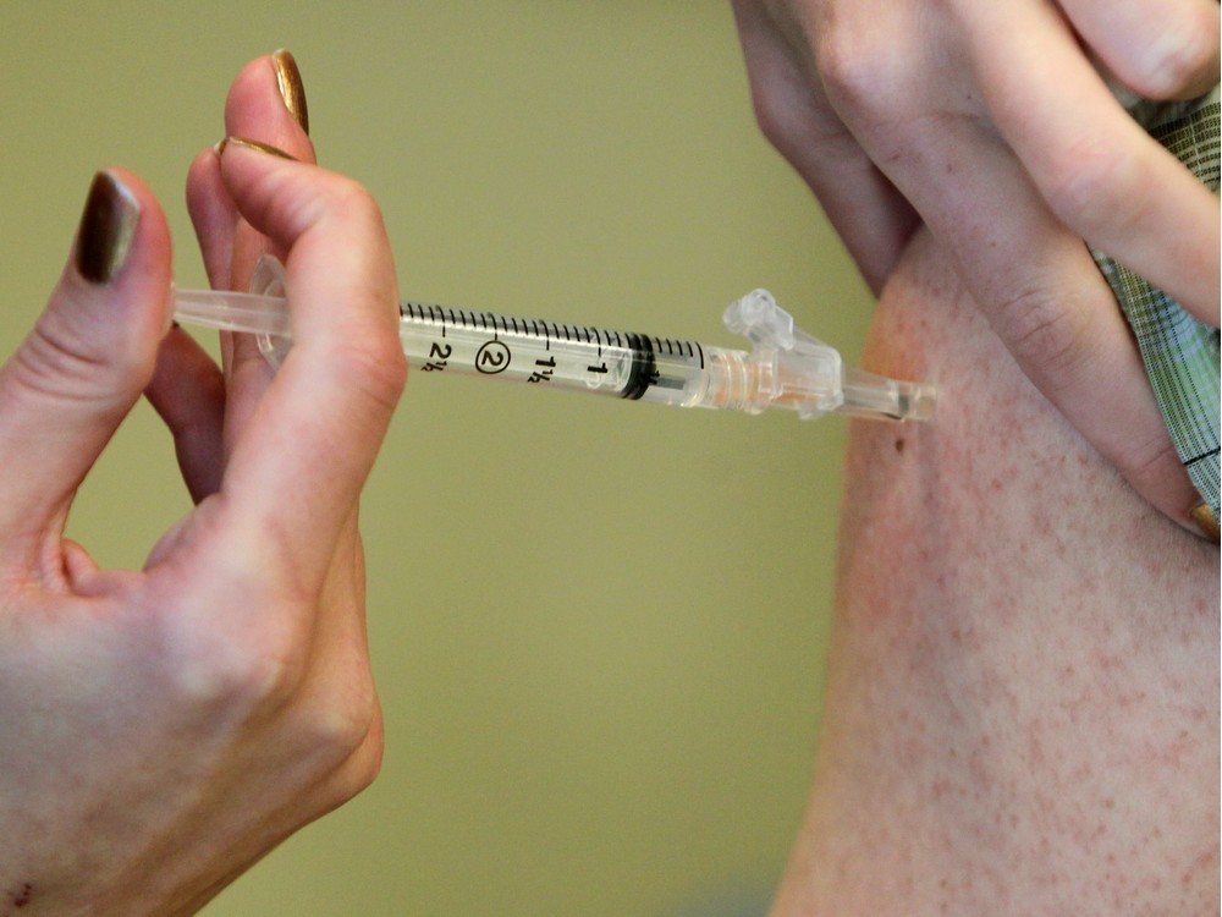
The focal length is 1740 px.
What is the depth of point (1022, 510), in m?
0.27
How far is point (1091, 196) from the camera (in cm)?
22.5
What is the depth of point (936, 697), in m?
0.28
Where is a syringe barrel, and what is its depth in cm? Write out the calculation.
Pixel: (551, 353)
Opposite edges: (400, 331), (700, 375)
Size in pixels = √((700 − 400)² + (375 − 331)²) = 303 px
Physical size ≈ 5.0 cm
Depth = focal length × physical size / size in pixels = 1740 × 5.0 / 303 = 28.7 cm
